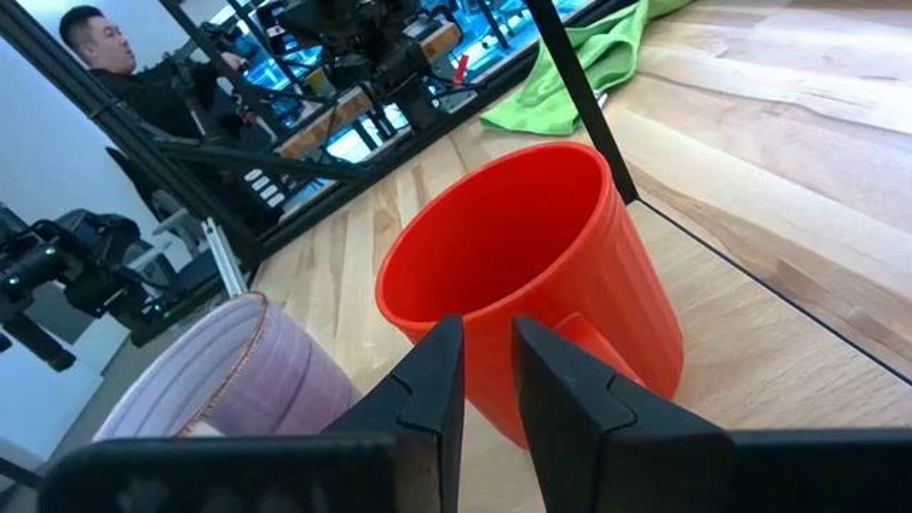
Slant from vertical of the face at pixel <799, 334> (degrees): 90 deg
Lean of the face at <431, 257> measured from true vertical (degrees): 7 deg
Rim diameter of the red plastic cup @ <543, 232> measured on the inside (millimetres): 80 mm
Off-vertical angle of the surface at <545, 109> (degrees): 82 deg
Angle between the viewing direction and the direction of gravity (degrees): 62 deg
